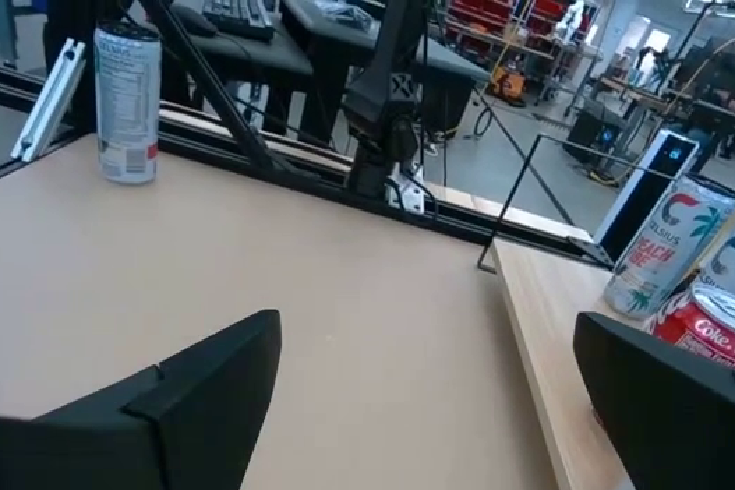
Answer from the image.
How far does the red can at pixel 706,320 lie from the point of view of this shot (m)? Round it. 0.27m
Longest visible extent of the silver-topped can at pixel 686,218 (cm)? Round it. 16cm
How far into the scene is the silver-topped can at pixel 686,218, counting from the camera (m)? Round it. 0.43m
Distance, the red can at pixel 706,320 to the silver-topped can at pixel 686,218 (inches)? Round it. 8in
